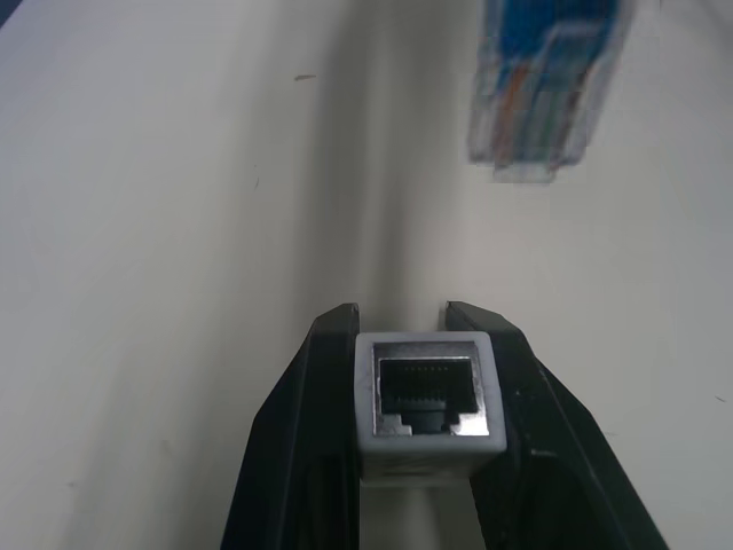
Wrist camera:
How far is the white coupler at <427, 390> from where the picture was taken? Reply in plain English. Estimated at 67 mm.
Please give distance of the white coupler at <427, 390> from pixel <125, 510>. Reply in plain English. About 68 mm apart.
Tell me the distance between pixel <329, 152> and pixel <415, 225>. Reply in plain English. roughly 34 mm
pixel <434, 527> vs pixel <329, 152>, which is further away
Reply in plain English. Pixel <329, 152> lies farther out.
Check whether the distance from the camera to pixel <384, 130> is below 80 mm. no
Tell me how far into the scene pixel <125, 510> sits, measured from the camera. Reply in plain English. The camera is 89 mm from pixel <125, 510>.
How much farther from the viewer is pixel <415, 225> than pixel <443, 489>? Reply in plain English. Something like 35 mm.
